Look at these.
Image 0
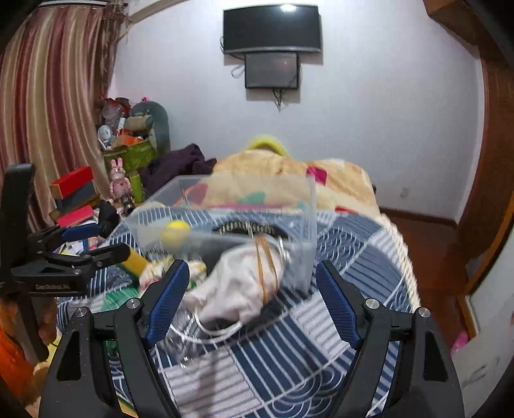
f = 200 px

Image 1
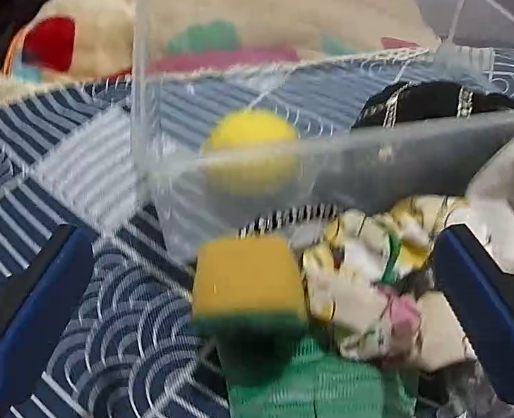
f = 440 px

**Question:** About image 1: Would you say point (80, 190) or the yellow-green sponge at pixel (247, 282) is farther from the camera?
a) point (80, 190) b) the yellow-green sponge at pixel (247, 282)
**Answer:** a) point (80, 190)

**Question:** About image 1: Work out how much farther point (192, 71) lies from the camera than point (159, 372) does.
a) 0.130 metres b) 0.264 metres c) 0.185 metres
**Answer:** a) 0.130 metres

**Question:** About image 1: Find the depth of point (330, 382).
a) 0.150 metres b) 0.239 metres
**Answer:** a) 0.150 metres

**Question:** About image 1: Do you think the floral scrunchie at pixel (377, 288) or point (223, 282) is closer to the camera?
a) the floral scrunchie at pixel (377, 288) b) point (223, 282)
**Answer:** b) point (223, 282)

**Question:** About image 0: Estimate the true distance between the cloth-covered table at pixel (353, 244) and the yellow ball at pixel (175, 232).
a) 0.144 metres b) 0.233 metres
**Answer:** b) 0.233 metres

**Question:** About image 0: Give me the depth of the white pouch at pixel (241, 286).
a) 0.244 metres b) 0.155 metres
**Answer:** b) 0.155 metres

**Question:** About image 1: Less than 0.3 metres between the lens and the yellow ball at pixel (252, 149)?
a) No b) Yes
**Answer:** b) Yes

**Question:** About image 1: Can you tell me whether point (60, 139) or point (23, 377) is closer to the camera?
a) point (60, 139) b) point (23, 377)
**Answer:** b) point (23, 377)

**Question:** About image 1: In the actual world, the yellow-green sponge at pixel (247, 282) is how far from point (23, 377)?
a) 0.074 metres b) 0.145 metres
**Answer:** a) 0.074 metres

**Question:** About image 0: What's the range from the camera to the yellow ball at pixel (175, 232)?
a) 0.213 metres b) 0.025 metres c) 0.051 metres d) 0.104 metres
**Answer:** a) 0.213 metres

